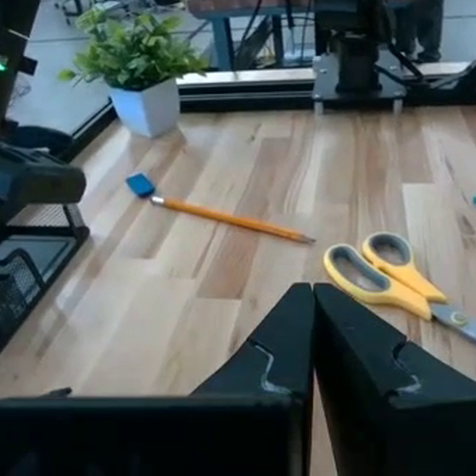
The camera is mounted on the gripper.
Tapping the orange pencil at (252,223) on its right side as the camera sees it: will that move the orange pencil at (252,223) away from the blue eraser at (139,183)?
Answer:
No.
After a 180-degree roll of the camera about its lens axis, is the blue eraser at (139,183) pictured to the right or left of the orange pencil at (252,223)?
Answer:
Right.
